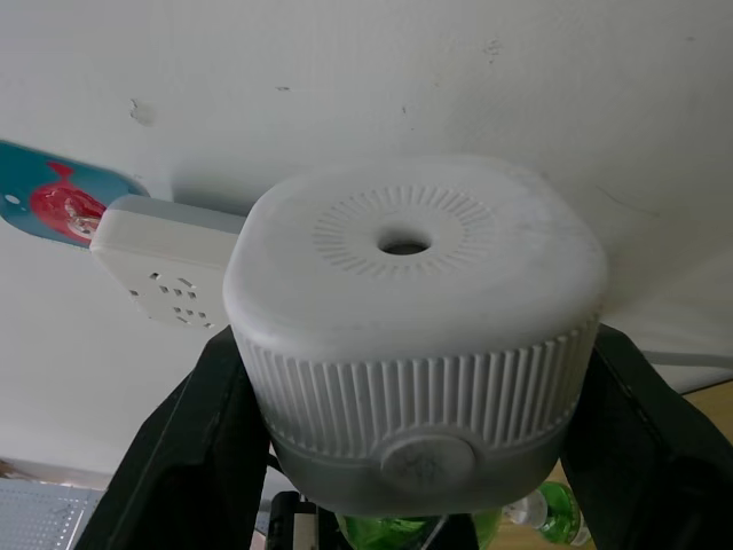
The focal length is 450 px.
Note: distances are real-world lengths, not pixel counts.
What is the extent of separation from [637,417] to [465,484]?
2.7 centimetres

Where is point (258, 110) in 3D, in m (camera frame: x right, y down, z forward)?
(-0.039, -0.061, 0.160)

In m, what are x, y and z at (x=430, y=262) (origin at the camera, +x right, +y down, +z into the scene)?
(0.010, -0.002, 0.069)

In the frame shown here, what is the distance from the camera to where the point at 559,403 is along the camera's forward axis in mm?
67

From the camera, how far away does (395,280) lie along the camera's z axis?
66mm

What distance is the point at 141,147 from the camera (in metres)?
0.189

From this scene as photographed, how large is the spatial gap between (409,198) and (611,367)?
43 millimetres

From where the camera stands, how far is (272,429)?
7.2cm

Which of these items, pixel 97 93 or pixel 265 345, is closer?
pixel 265 345

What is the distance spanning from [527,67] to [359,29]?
51 mm

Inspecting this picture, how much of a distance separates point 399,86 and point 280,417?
114 millimetres

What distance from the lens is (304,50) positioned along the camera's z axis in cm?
13.8

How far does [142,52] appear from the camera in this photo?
148 millimetres

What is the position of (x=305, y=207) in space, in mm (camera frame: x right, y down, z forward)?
(-11, -13, 82)

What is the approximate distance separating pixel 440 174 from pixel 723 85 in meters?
0.102

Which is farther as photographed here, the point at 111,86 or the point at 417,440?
the point at 111,86

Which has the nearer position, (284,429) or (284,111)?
(284,429)

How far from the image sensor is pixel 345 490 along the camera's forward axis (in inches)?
2.80

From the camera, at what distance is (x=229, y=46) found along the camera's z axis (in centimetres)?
14.0

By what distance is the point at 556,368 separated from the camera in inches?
2.48

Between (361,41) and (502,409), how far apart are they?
114 mm
